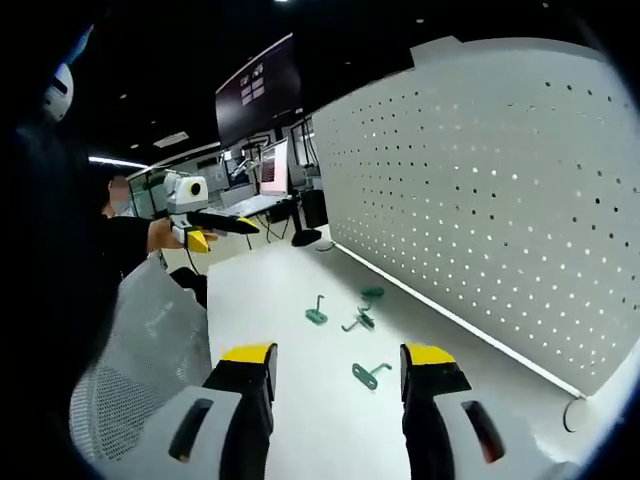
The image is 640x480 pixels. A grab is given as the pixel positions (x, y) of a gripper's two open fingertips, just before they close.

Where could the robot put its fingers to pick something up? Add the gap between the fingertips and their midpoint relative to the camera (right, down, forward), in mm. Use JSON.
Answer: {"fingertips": [[355, 385], [372, 371]], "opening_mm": 29, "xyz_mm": [40, 165, 225]}

